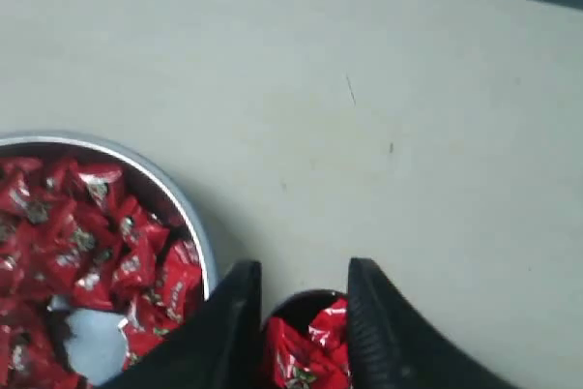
Q1. Tell me whether the hand should shift up or down, as the wrist camera sees it, to point at the steel bowl located at (x=95, y=354).
A1. Camera frame says down.

Q2. i need the depth for the steel bowl located at (x=95, y=354)
A2. 0.270 meters, roughly.

Q3. how far left or right do the fingers have to go to be in line with the steel bowl located at (x=95, y=354)
A3. 0.118 meters left or so.

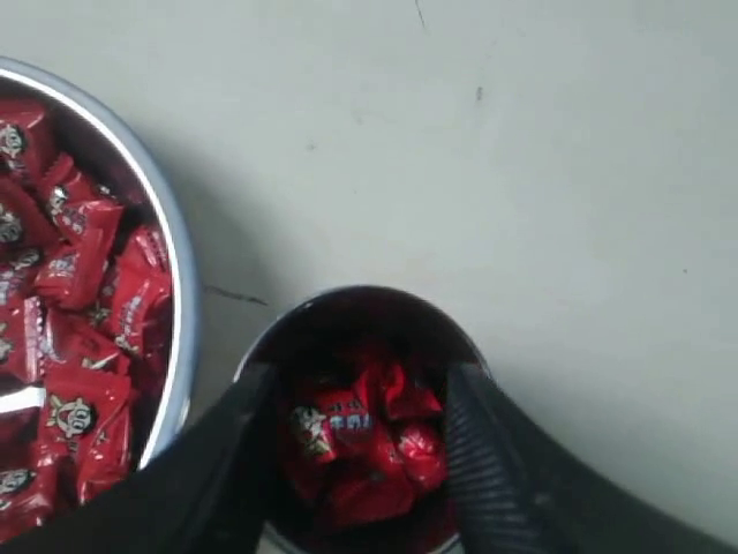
Q4. Tell me whether the hand should shift up or down, as the wrist camera sees it, to point at the steel bowl located at (x=90, y=132).
A4. Camera frame says up.

Q5. i need the depth for the steel bowl located at (x=90, y=132)
A5. 0.212 meters, roughly.

Q6. how far left or right do the fingers have to go to be in line with the red candy located at (x=27, y=141)
A6. 0.127 meters left or so.

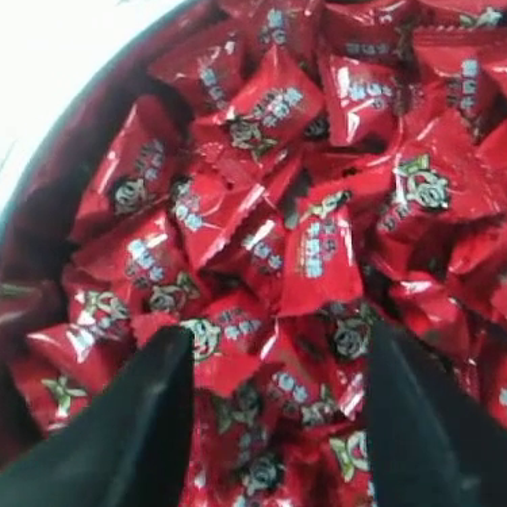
Q7. i need the depth for the steel bowl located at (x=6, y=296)
A7. 0.177 meters, roughly.

Q8. how far left or right do the fingers have to go to be in line with the steel bowl
A8. 0.072 meters left or so.

